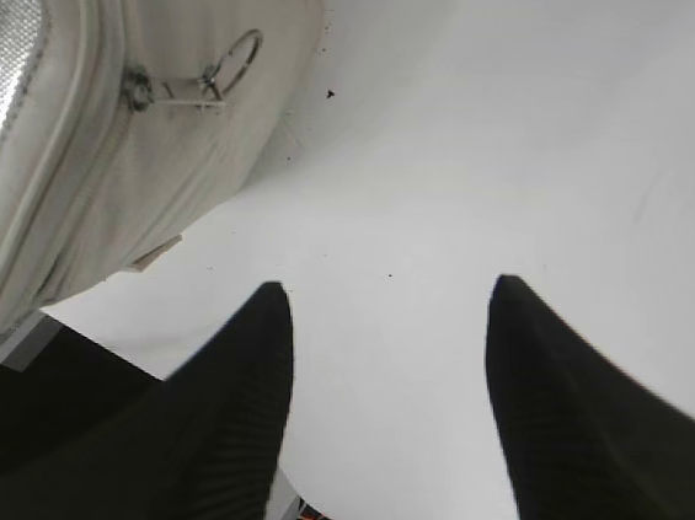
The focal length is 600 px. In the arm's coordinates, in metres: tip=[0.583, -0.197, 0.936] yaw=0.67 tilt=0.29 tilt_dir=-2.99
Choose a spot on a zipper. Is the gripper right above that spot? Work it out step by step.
Zipper: pixel (185, 87)
Going straight down, the gripper lands at: (470, 168)
Offset right in the picture ≈ -0.072 m
Offset up in the picture ≈ 0.041 m
Picture right, in the arm's axes = (cos(yaw), sin(yaw)) = (cos(0.67), sin(0.67)) = (0.784, 0.621)
Picture up, in the arm's axes = (-sin(yaw), cos(yaw)) = (-0.621, 0.784)
Move = offset right × picture right + offset up × picture up = -0.072 × (0.784, 0.621) + 0.041 × (-0.621, 0.784) = (-0.082, -0.013) m
Goal = tip + move = (0.583, -0.197) + (-0.082, -0.013) = (0.501, -0.210) m
Distance to move = √((-0.082)² + (-0.013)²) = 0.083 m
Lined up (within 0.02 m)? 0.083 ≥ 0.02, so no
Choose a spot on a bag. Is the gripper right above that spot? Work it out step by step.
Bag: pixel (111, 151)
Going straight down, the gripper lands at: (470, 168)
Offset right in the picture ≈ -0.078 m
Offset up in the picture ≈ 0.027 m
Picture right, in the arm's axes = (cos(yaw), sin(yaw)) = (cos(0.67), sin(0.67)) = (0.784, 0.621)
Picture up, in the arm's axes = (-sin(yaw), cos(yaw)) = (-0.621, 0.784)
Move = offset right × picture right + offset up × picture up = -0.078 × (0.784, 0.621) + 0.027 × (-0.621, 0.784) = (-0.078, -0.027) m
Goal = tip + move = (0.583, -0.197) + (-0.078, -0.027) = (0.505, -0.224) m
Distance to move = √((-0.078)² + (-0.027)²) = 0.083 m
Lined up (within 0.02 m)? 0.083 ≥ 0.02, so no
